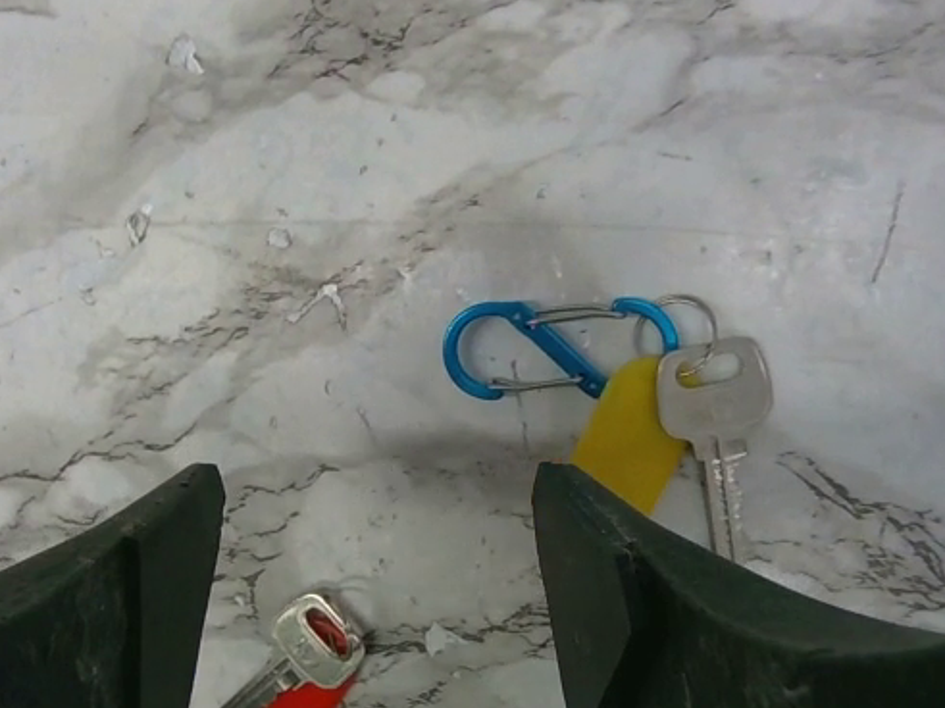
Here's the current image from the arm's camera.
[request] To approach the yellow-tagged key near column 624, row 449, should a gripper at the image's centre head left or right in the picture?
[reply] right
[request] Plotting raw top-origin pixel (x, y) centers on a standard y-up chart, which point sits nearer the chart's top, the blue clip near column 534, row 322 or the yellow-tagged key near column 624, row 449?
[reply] the yellow-tagged key
